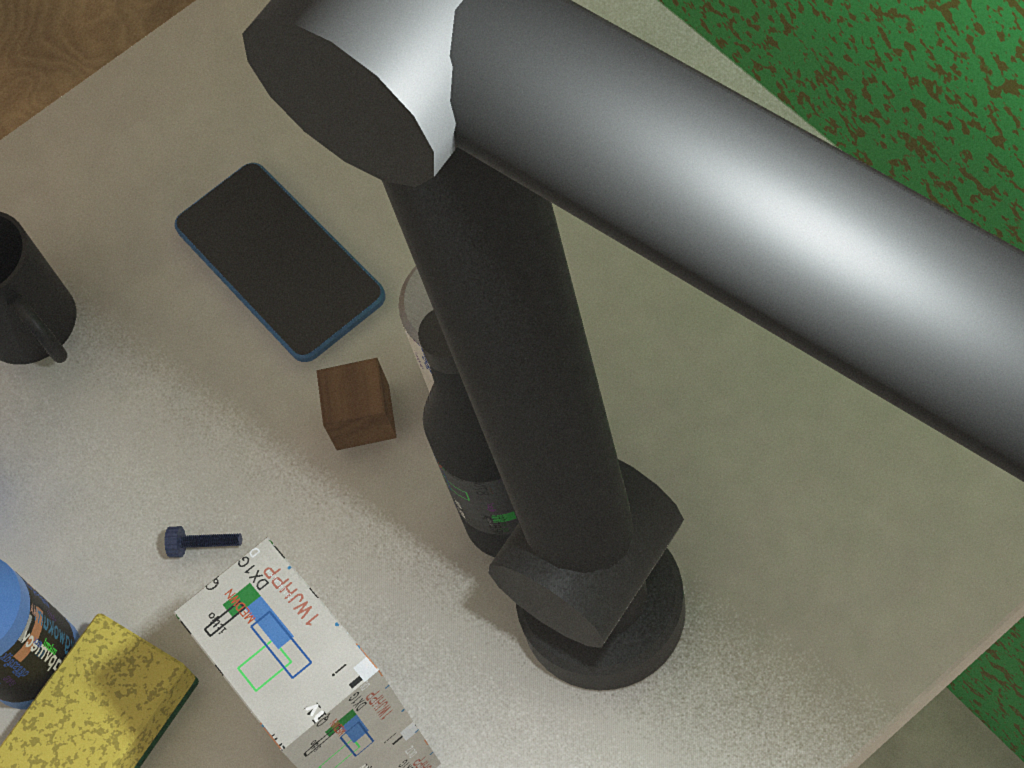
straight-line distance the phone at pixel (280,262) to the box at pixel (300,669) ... 38.5 centimeters
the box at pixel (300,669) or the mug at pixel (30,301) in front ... The box
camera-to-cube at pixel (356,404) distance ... 106.0 centimeters
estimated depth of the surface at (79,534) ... 108.9 centimeters
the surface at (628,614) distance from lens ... 95.9 centimeters
